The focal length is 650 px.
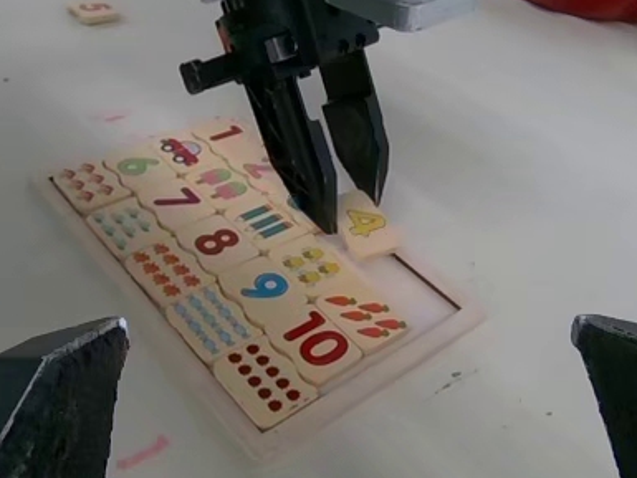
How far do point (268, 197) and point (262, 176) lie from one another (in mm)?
18

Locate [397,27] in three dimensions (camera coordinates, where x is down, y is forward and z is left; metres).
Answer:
(-0.069, 0.220, -0.026)

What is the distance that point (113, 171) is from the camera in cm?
34.7

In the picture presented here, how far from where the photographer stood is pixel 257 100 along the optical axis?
282 millimetres

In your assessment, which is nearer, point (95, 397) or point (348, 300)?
point (95, 397)

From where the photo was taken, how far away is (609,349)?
9.2cm

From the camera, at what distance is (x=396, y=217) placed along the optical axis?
0.342m

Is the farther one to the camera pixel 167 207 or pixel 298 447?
pixel 167 207

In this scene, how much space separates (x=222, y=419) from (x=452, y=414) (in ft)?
0.293

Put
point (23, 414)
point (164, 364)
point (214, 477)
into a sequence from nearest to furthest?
point (23, 414) → point (214, 477) → point (164, 364)

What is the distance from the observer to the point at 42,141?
1.198ft

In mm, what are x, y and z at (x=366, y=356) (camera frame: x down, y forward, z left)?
(49, 267, -20)

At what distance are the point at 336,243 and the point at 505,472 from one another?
5.21 inches

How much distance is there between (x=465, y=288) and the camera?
0.307 metres

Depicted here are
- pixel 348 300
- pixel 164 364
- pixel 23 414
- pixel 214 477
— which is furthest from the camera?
pixel 348 300

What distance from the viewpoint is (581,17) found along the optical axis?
579 mm

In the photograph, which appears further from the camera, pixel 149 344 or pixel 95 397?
pixel 149 344

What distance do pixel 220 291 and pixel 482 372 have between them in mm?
117

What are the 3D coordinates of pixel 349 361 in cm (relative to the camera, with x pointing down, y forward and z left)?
(5.0, 26.3, -1.3)

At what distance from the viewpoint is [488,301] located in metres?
0.302

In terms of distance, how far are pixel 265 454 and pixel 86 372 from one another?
157 millimetres

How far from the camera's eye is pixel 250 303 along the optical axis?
28.2cm

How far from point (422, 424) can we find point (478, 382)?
3.4cm
